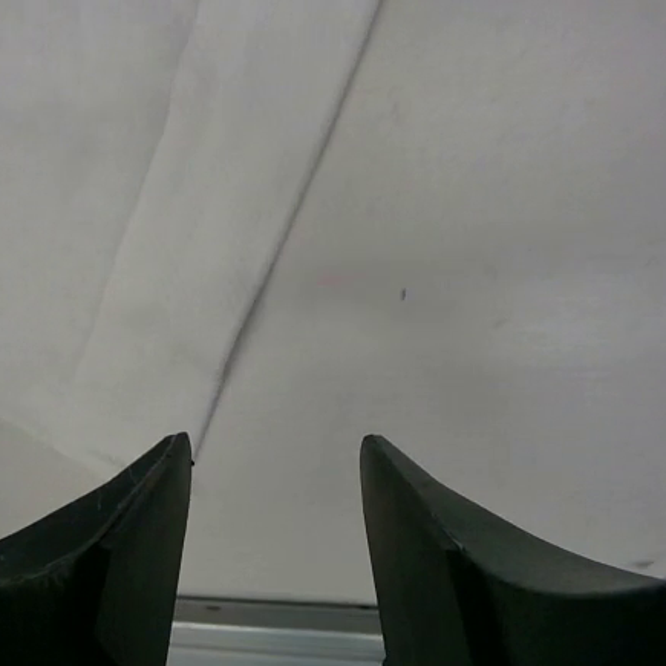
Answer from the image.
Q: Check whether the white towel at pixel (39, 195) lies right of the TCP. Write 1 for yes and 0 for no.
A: 0
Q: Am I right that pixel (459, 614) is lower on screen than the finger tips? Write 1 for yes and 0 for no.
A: 1
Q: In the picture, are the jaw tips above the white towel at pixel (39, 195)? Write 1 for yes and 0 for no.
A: 0
